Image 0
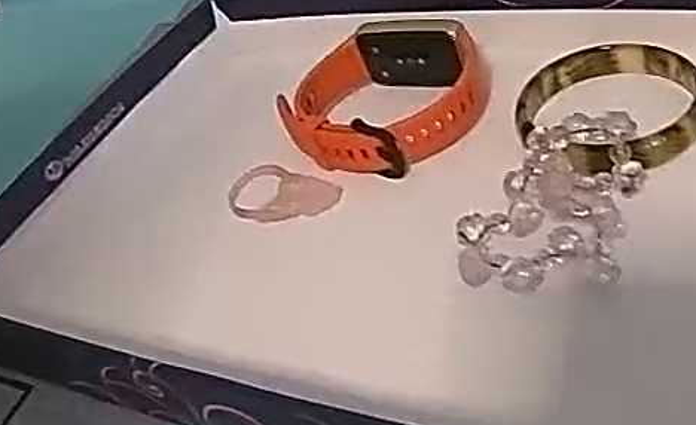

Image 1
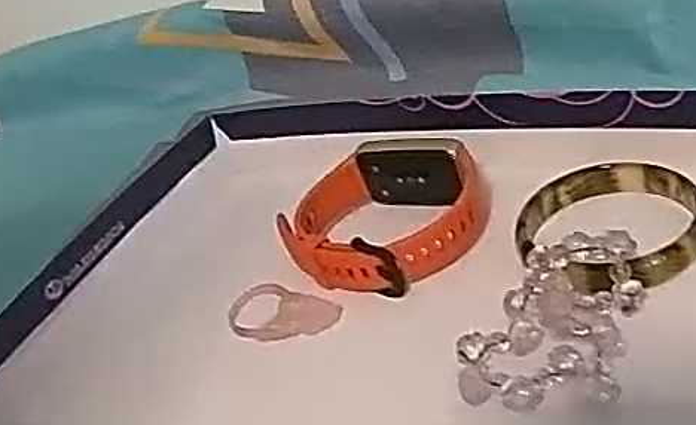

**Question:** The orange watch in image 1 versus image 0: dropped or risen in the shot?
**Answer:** dropped

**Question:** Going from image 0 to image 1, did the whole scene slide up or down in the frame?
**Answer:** down

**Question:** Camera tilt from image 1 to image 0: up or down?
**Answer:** down

